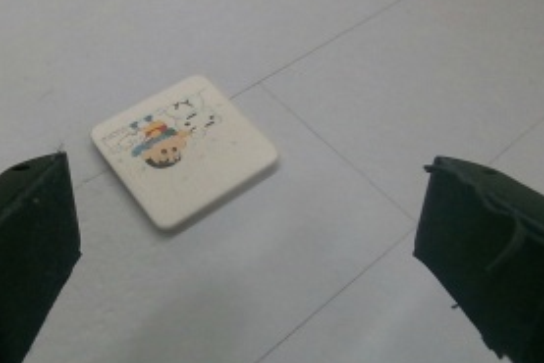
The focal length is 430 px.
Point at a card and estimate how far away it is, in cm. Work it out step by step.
Location: (185, 150)
Opposite edges: (126, 184), (237, 110)
Size in pixels = √((237 − 126)² + (184 − 110)²) = 133 px
Actual size ≈ 5.5 cm
Distance from the camera = focal length × actual size ÷ size in pixels = 430 × 5.5 ÷ 133 = 17.8 cm
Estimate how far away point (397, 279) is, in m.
0.147
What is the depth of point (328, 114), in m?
0.183
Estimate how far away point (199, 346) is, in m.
0.136
